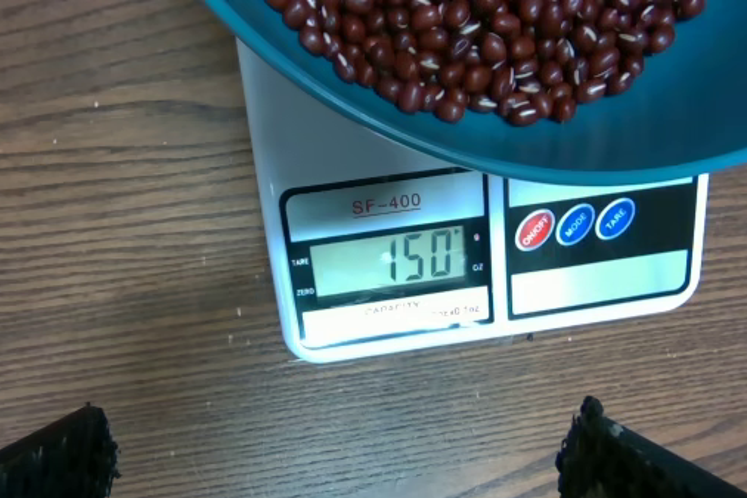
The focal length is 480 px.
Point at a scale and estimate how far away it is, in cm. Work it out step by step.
Location: (433, 253)
Edges: (262, 198), (662, 311)
Size in the image = √((662 - 262)² + (311 - 198)²) = 416 px
Real size ≈ 15.0 cm
Distance from the camera = focal length × real size / size in the image = 480 × 15.0 / 416 = 17.3 cm
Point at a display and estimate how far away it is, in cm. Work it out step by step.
Location: (391, 260)
Edges: (314, 272), (464, 251)
Size in the image = √((464 - 314)² + (272 - 251)²) = 151 px
Real size ≈ 5.2 cm
Distance from the camera = focal length × real size / size in the image = 480 × 5.2 / 151 = 16.5 cm
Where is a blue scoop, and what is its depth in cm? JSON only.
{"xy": [719, 105], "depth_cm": 9.9}
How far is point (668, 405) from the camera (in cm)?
19.7
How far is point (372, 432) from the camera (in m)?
0.190
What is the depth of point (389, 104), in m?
0.125
